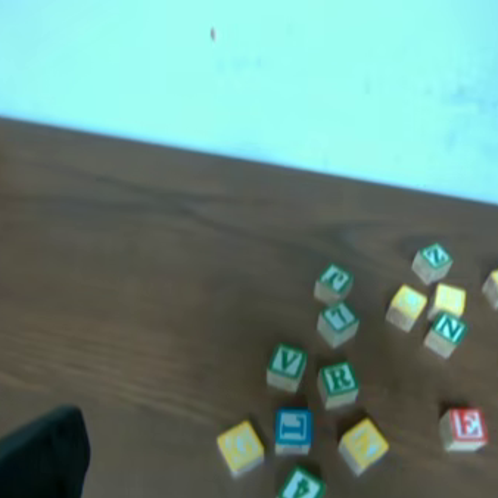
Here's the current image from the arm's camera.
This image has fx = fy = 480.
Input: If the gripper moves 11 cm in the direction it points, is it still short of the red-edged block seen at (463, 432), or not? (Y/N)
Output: Y
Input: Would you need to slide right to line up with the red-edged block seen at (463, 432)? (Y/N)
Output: Y
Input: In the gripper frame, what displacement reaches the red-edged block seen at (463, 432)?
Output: 13.4 cm to the right, 24.5 cm down and 24.2 cm forward
